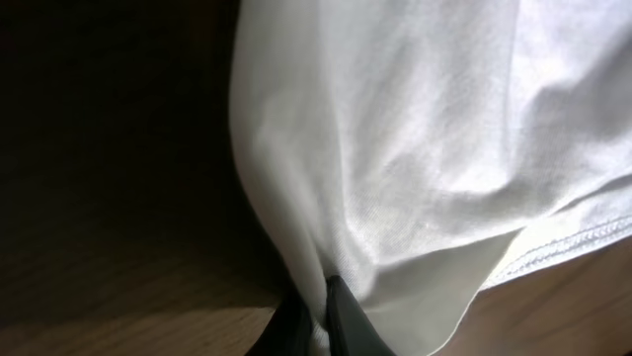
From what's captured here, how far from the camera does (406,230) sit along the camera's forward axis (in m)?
0.092

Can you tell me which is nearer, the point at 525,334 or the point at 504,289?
the point at 504,289

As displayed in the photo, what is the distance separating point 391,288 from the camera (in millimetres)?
105

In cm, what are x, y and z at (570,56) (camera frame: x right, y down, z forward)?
(6.7, -3.2, 8.4)

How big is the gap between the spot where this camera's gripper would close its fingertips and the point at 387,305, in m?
0.030

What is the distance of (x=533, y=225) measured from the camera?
115mm

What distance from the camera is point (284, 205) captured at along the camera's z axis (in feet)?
0.246

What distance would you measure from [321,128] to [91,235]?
53 millimetres

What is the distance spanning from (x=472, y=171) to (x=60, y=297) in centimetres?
10.7

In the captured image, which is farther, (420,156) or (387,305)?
(387,305)

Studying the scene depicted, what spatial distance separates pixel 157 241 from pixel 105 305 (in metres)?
0.021

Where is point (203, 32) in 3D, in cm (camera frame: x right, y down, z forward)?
(-2.0, -2.5, 5.5)

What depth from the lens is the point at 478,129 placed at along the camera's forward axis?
8.3 centimetres

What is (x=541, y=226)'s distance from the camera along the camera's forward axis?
11.7 cm

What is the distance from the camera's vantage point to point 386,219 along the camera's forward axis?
87mm

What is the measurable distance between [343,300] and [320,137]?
3.9cm

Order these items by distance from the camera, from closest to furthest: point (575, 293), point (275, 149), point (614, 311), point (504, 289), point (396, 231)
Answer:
point (275, 149) < point (396, 231) < point (504, 289) < point (575, 293) < point (614, 311)

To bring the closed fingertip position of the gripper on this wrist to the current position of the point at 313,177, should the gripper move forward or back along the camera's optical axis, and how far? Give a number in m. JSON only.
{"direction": "back", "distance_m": 0.022}

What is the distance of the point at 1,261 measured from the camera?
6.3 centimetres

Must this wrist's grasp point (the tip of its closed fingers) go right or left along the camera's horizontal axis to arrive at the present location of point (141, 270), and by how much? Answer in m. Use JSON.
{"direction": "left", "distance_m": 0.040}

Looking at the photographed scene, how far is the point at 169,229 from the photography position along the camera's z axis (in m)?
0.071

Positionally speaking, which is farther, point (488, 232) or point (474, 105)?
point (488, 232)

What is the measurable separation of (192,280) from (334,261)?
37 millimetres

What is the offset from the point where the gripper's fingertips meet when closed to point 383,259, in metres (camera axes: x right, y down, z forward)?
(0.021, -0.009, 0.001)

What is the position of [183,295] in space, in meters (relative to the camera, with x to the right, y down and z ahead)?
(-0.034, 0.030, 0.081)

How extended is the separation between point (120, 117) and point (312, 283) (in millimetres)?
59

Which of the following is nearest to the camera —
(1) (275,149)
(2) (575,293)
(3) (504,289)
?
(1) (275,149)
